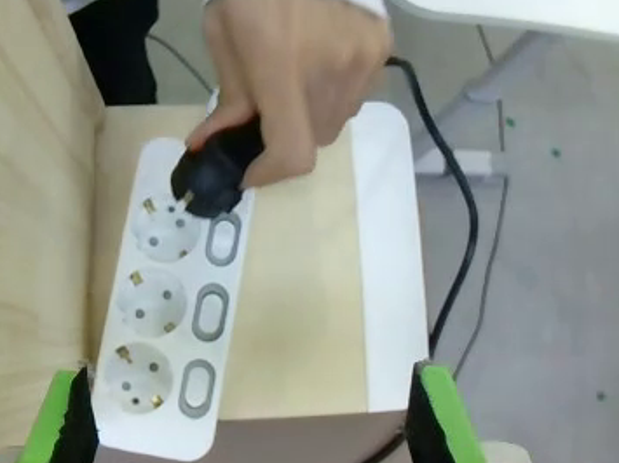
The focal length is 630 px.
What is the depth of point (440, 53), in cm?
142.0
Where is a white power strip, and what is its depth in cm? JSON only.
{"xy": [176, 277], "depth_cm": 33.8}
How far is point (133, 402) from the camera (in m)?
0.32
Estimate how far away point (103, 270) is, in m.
0.38
